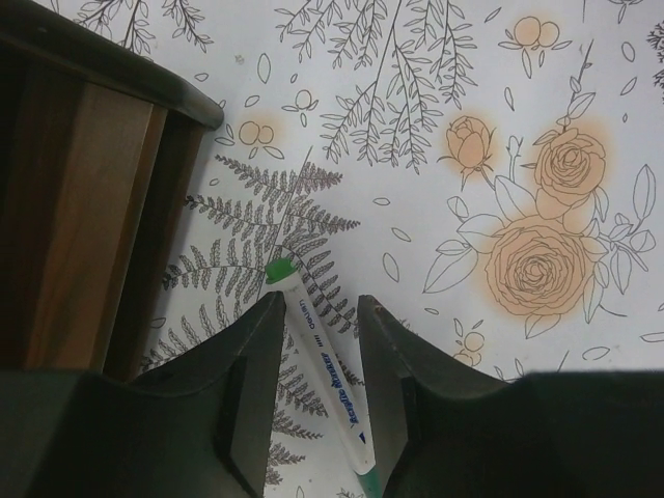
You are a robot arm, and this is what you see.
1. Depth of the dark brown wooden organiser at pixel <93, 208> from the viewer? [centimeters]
11.6 cm
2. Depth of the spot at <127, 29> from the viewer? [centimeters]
15.2 cm
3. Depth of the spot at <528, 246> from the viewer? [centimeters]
15.9 cm
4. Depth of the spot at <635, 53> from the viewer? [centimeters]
14.7 cm
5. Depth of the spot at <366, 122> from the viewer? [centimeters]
15.4 cm
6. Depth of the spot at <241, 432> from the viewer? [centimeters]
6.6 cm
